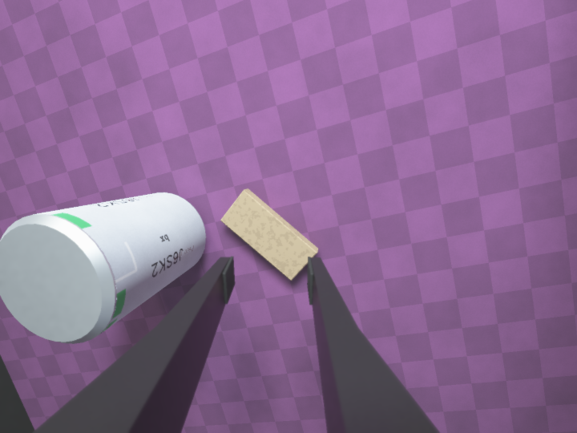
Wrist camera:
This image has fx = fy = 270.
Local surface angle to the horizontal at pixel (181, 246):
90 deg
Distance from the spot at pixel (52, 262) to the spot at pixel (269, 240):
133 mm
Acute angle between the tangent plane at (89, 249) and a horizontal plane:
44 deg
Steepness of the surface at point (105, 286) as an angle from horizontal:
44 deg
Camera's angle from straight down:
15 deg
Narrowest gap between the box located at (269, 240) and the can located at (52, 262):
19 mm
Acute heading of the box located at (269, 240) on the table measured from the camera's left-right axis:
39 deg
